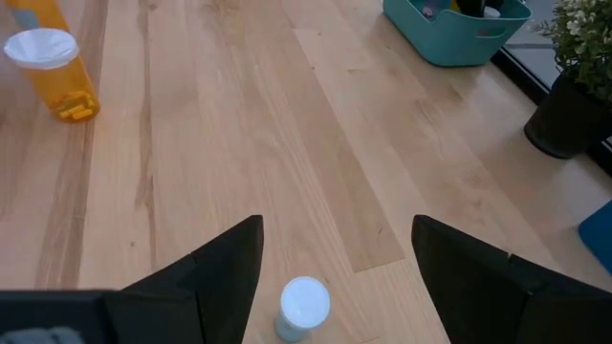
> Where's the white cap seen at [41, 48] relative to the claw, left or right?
Left.
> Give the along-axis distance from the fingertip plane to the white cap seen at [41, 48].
15.7 cm.
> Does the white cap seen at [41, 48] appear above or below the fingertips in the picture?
Above.
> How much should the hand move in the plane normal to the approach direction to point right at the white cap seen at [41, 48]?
Left by 21.4 cm, then up by 6.3 cm.
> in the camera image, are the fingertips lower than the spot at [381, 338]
No.
